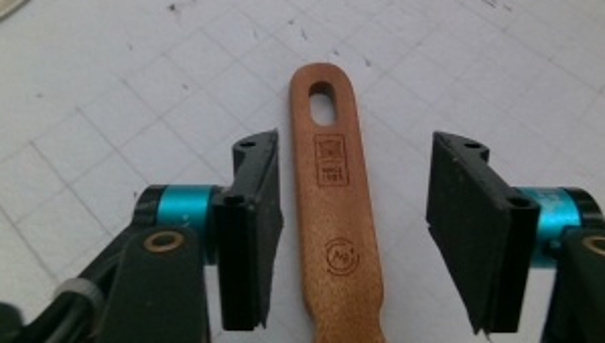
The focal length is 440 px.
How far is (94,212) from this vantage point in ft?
0.495

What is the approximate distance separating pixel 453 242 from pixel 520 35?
0.475ft

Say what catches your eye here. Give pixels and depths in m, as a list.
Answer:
- wooden spatula (335,240): 0.141 m

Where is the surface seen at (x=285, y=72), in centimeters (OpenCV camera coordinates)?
(-0.7, -4.1, 18.0)

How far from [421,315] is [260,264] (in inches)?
3.19

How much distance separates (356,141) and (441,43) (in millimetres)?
70

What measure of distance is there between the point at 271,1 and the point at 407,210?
11.2 cm

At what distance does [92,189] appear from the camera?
0.505 feet

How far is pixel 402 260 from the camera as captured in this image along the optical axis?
0.148 m

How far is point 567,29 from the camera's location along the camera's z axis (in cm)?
19.8

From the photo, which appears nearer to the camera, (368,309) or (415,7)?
(368,309)

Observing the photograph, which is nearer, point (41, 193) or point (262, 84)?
point (41, 193)

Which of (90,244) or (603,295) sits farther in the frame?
(90,244)

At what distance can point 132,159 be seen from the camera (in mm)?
160

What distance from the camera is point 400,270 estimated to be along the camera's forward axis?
14.6 centimetres

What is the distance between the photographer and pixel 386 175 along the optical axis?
16.1cm

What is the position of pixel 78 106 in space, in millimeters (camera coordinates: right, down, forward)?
(-85, -25, 169)

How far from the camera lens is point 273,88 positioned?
17.6cm
